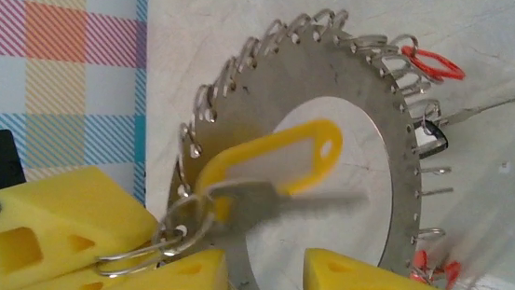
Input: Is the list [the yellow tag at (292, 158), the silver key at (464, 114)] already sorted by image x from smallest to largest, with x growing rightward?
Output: Yes.
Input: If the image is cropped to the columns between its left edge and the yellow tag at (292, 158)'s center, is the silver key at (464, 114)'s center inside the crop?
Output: No.
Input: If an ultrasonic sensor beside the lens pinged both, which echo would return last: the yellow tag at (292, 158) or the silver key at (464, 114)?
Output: The silver key.
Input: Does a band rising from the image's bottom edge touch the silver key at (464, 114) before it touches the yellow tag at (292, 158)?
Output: No.
